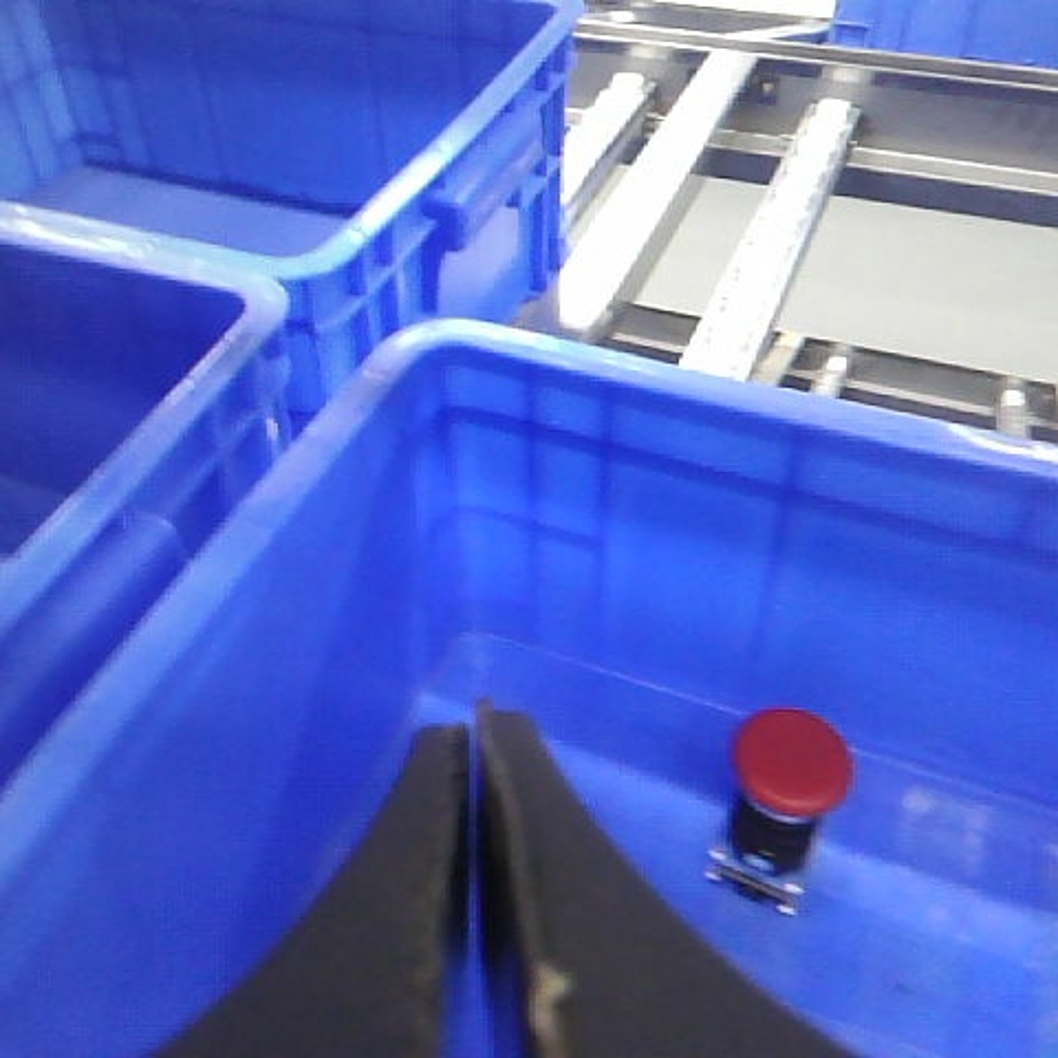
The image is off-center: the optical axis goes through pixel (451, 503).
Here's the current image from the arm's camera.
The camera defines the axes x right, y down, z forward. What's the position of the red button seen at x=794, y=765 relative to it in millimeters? (111, 85, 352)
